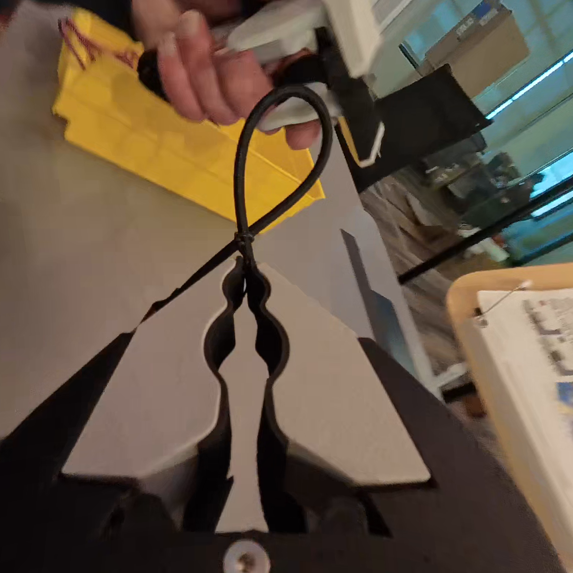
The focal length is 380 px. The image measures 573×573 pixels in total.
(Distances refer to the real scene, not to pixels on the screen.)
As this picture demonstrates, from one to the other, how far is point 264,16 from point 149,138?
8.99 inches

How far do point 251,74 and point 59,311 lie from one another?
206 mm

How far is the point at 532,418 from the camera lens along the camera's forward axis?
341mm

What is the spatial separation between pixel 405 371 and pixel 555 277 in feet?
1.466

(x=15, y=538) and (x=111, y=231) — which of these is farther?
(x=111, y=231)

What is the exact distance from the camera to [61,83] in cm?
35.3

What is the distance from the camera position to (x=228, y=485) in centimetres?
29.7

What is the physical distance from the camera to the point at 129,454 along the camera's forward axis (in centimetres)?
6.3

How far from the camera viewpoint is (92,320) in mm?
281

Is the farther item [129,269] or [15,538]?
[129,269]

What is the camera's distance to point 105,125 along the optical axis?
0.347m

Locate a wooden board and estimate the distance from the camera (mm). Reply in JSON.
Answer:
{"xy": [466, 304], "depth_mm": 433}

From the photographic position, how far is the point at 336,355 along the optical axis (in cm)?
9.1

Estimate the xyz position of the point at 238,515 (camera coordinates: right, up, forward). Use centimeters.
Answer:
(-4.1, -18.0, 29.1)

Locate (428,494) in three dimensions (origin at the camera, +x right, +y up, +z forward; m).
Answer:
(0.022, -0.034, 0.064)

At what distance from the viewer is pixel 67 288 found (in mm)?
279

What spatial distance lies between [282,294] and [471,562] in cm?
7.3

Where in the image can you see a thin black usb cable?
(240, 171)
